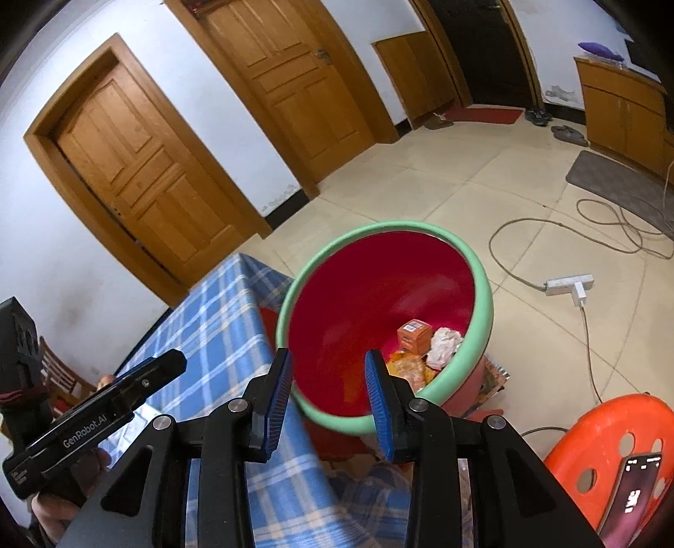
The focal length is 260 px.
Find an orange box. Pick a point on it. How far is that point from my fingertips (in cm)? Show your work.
Where the fingertips would meet: at (333, 360), depth ~ 12.9 cm
Orange box: at (415, 333), depth ~ 41.6 cm
Forward = object depth - fingertip depth = 41.6 - 12.9 = 28.7 cm
Right of the fingertips ~ 13.9 cm
Down from the fingertips ~ 3.9 cm
Distance = sqrt(forward**2 + right**2 + down**2) = sqrt(28.7**2 + 13.9**2 + 3.9**2) = 32.1 cm
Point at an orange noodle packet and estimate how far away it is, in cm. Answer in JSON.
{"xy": [407, 367], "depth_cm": 38.0}
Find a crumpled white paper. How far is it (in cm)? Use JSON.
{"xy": [445, 342], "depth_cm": 39.0}
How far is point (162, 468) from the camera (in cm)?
4.5
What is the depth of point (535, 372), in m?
0.511
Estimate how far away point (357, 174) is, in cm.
181.2
